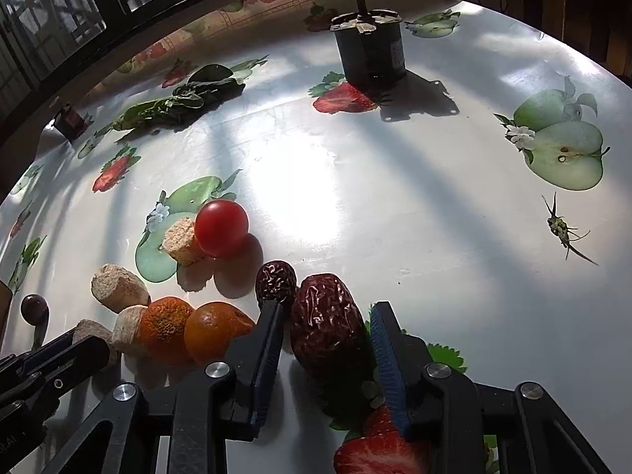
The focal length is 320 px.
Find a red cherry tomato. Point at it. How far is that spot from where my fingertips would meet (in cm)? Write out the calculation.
Where the fingertips would meet: at (326, 314), depth: about 12.9 cm
Red cherry tomato: at (221, 223), depth: about 15.6 cm
Forward = object depth - fingertip depth = 15.6 - 12.9 = 2.7 cm
Right of the fingertips: about -5.3 cm
Down from the fingertips: about -3.8 cm
Distance = sqrt(forward^2 + right^2 + down^2) = sqrt(2.7^2 + (-5.3)^2 + (-3.8)^2) = 7.1 cm
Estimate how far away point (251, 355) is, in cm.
8.4
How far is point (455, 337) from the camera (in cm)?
11.3
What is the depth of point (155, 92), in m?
0.442
